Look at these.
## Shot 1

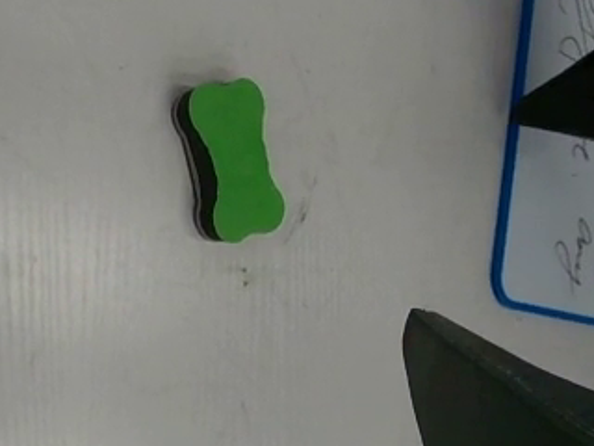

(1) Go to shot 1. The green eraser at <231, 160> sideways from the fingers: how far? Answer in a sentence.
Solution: My estimate is 1.6 centimetres to the right.
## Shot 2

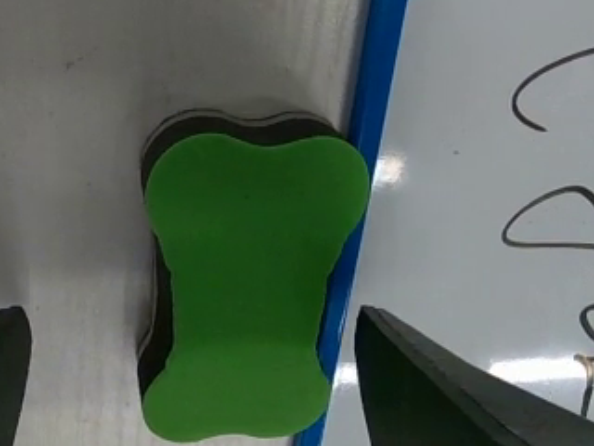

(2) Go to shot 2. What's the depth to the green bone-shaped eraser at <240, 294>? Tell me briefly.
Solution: 14.0 centimetres.
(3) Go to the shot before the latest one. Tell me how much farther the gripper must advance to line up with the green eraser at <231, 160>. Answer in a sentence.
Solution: I'd say 15.1 centimetres.
